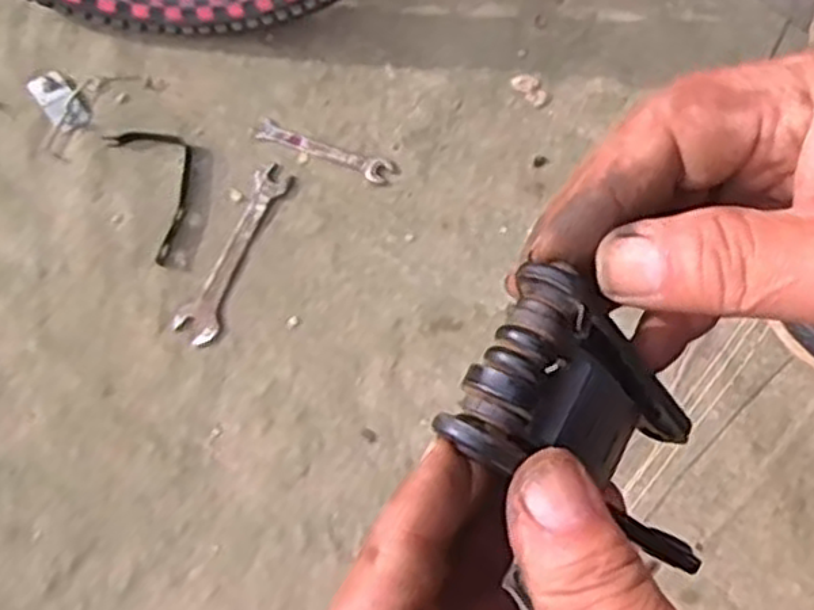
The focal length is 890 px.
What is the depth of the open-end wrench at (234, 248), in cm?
69.9
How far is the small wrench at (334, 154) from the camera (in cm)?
72.2
